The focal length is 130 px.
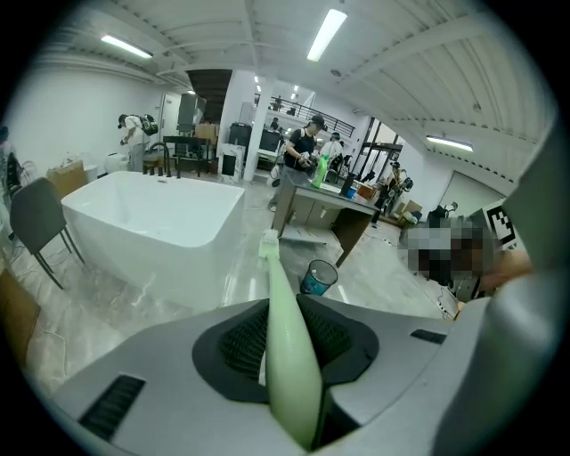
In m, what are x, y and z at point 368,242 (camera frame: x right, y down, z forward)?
(1.479, 0.245, 2.178)

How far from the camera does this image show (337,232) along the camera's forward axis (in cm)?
151.1

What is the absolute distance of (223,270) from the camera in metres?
0.77

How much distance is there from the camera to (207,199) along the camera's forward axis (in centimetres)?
75.7

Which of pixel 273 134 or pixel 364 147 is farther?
pixel 364 147

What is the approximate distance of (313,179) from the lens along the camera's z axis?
0.91 m

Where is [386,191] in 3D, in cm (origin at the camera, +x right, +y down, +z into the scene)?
(378.0, -139.9, 427.6)

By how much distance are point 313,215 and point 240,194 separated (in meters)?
0.85

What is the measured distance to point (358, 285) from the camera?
1.27m

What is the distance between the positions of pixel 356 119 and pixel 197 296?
9.68 m

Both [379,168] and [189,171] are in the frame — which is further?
[379,168]

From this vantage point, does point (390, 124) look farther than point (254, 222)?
Yes

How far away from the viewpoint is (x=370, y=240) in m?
2.26

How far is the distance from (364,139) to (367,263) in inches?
329.85

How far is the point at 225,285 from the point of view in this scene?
90.8 centimetres

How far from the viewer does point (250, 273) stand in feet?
3.48

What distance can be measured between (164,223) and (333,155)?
108.61 inches
